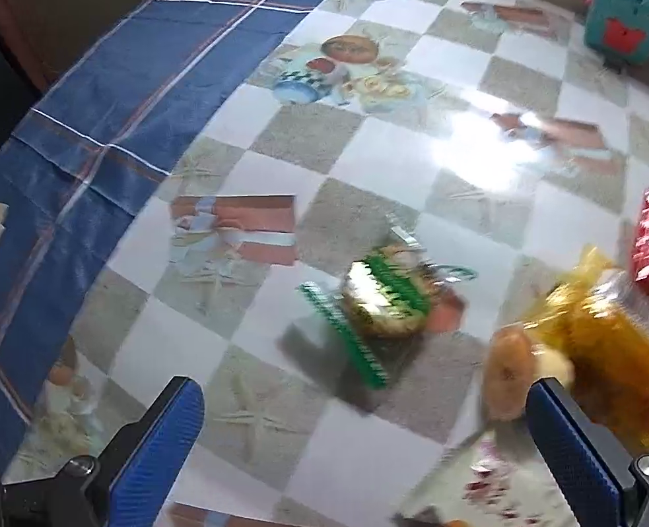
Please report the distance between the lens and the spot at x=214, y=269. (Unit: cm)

25.1 centimetres

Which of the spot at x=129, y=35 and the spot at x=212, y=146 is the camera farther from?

the spot at x=129, y=35

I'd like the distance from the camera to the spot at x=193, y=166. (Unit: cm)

28.9 centimetres

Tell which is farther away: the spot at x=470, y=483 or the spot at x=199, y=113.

the spot at x=199, y=113

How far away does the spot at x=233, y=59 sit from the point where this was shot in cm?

34.0 centimetres

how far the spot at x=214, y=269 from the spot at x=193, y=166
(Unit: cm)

9.0 centimetres

